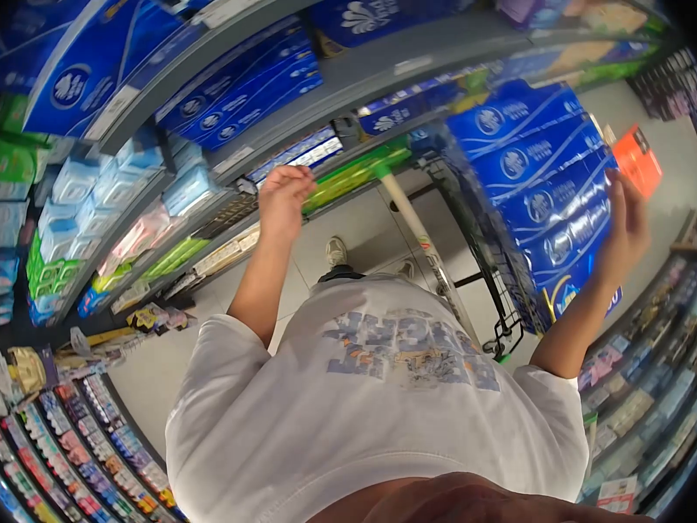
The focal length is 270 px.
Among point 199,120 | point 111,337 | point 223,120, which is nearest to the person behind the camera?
point 199,120

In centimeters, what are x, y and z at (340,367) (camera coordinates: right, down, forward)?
(-0.7, 10.1, 24.3)

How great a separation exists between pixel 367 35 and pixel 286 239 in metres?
0.541

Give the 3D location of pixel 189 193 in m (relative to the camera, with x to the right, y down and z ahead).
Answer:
(-0.398, -0.173, 0.573)

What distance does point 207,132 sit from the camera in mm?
466

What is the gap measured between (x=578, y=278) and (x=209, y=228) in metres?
1.130

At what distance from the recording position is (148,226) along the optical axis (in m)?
0.526

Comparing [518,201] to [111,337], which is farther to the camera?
[111,337]

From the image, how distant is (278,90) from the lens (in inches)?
18.54

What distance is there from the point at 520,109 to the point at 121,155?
2.256ft

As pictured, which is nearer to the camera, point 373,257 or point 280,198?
point 280,198

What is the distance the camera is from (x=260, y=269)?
1.175 ft

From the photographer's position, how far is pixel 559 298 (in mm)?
380

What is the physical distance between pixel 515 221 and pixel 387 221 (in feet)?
3.548

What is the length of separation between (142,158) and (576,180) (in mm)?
745

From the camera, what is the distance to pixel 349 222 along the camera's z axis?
144.7 cm

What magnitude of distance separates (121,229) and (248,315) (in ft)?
1.471

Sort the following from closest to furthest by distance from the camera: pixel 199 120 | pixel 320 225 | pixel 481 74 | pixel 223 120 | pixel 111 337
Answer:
1. pixel 199 120
2. pixel 223 120
3. pixel 481 74
4. pixel 111 337
5. pixel 320 225

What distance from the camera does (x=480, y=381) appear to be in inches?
9.30

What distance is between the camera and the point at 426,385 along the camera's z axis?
0.237 meters

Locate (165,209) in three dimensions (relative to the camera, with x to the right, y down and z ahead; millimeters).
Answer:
(-487, -142, 586)

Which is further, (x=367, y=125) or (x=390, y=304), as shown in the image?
(x=367, y=125)

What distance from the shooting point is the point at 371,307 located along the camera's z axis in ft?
1.185
